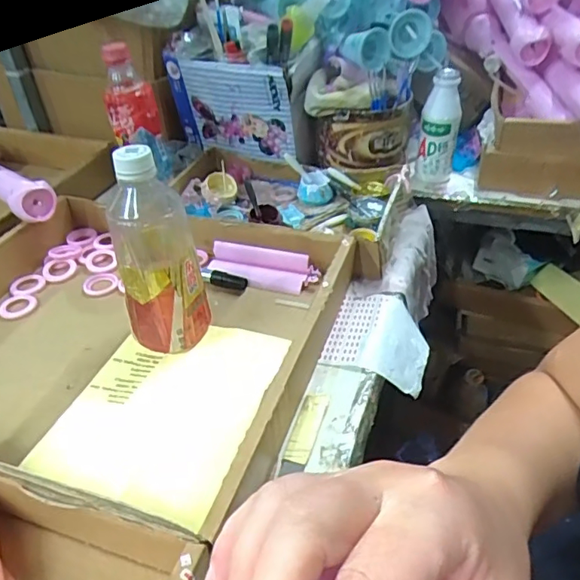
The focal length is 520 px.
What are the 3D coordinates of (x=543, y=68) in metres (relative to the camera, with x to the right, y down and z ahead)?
(0.354, -0.310, 0.732)

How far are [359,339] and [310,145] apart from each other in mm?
365

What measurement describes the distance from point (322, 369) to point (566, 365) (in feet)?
0.688

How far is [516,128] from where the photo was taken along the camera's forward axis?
26.77 inches

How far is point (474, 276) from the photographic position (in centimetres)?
99.4

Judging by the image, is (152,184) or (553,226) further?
(553,226)

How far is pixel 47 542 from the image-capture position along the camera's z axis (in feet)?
1.157

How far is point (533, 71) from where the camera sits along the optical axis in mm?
722

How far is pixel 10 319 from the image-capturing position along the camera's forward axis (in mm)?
544

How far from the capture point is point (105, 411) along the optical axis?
43.2 cm

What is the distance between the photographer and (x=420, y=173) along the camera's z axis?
2.450ft

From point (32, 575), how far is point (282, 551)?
0.273m

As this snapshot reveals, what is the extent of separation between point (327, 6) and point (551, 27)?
30.3 cm

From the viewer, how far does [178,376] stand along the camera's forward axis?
472 millimetres

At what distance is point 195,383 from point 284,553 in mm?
338

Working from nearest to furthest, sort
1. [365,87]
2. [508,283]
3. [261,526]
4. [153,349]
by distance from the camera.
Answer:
[261,526] < [153,349] < [365,87] < [508,283]

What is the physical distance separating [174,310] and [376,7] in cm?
57.6

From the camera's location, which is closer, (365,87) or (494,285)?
(365,87)

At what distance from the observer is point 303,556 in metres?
0.147

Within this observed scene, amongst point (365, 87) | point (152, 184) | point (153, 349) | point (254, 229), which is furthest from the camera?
point (365, 87)

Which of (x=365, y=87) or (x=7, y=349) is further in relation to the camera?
(x=365, y=87)

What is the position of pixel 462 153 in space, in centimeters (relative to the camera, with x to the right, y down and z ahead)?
(26.9, -21.2, 81.5)

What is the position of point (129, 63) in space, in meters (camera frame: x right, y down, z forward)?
(-0.184, -0.260, 0.602)
